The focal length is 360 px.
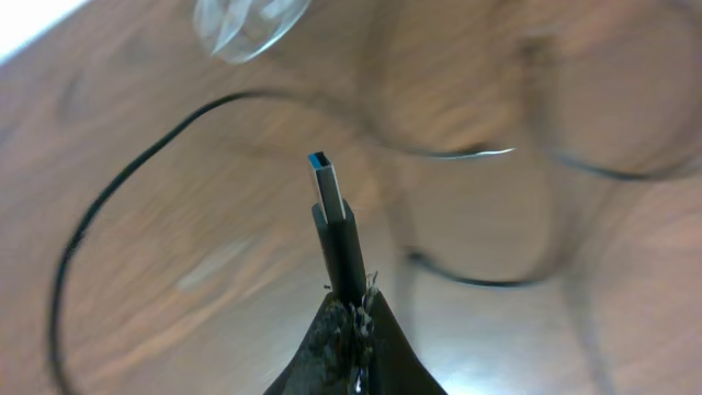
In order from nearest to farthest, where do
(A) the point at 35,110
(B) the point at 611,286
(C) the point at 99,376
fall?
(B) the point at 611,286, (C) the point at 99,376, (A) the point at 35,110

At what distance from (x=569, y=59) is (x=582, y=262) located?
0.189 metres

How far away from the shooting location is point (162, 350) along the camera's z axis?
342mm

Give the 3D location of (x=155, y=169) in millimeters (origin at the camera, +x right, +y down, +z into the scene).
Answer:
(-192, -26, 354)

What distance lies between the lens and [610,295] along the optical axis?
0.317 metres

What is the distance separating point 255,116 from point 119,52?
0.162 meters

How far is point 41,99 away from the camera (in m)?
0.367

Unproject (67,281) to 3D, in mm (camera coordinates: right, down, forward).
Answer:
(-281, 86, 353)

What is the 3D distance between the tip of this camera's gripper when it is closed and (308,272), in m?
0.247

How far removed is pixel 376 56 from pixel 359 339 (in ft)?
1.044

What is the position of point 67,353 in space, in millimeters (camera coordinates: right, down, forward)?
(-277, 156, 349)

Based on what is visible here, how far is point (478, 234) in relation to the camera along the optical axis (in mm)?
328

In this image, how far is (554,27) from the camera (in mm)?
334

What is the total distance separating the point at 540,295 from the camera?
12.64 inches

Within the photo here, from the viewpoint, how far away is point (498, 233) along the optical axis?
12.86 inches

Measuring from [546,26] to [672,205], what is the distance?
19.9 centimetres

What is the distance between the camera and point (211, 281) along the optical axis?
1.125ft

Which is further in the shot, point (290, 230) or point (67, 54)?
point (67, 54)

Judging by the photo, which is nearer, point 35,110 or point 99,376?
point 99,376

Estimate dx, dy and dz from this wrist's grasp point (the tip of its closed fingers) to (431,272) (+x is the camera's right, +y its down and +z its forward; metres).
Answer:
(0.078, 0.036, 0.234)

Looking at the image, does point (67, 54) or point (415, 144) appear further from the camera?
point (67, 54)

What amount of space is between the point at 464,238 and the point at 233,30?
305mm

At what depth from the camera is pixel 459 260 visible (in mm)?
328

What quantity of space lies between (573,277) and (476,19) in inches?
10.11

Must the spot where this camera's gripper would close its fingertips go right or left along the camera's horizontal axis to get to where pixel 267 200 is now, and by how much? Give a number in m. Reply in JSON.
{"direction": "left", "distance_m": 0.077}

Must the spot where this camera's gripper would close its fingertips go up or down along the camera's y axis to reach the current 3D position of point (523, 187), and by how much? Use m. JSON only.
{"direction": "up", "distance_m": 0.043}

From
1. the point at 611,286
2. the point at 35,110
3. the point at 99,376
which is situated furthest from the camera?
the point at 35,110
